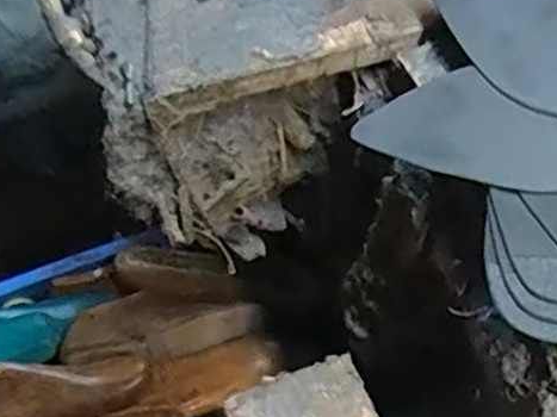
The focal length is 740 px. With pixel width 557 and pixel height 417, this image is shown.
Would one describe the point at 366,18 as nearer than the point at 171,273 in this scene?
Yes

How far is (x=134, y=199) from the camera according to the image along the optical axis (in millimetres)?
471

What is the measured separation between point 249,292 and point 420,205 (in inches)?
14.81

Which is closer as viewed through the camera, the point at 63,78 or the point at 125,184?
the point at 125,184

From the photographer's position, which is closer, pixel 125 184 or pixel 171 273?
pixel 125 184

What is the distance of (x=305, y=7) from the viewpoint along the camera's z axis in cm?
48.3

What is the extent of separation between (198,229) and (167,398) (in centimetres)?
31.1

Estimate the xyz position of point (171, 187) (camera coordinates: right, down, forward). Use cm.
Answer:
(-6.6, -1.2, 47.9)

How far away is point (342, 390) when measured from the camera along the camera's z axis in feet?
1.52

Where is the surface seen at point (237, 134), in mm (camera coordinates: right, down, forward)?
(-25, -47, 496)

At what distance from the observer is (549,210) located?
37.0cm

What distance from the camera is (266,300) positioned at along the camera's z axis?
784 millimetres

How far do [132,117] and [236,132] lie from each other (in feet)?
0.24

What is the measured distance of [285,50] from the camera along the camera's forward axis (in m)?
0.46

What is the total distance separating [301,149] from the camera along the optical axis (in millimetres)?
539

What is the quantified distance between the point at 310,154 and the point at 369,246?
0.265ft

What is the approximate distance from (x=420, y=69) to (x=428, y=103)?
0.04 meters

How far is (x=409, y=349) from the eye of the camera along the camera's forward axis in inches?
20.68

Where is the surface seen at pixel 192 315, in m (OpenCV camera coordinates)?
(-0.089, 0.113, 0.784)

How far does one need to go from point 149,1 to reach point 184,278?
40.7cm

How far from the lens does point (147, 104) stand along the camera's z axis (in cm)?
44.5
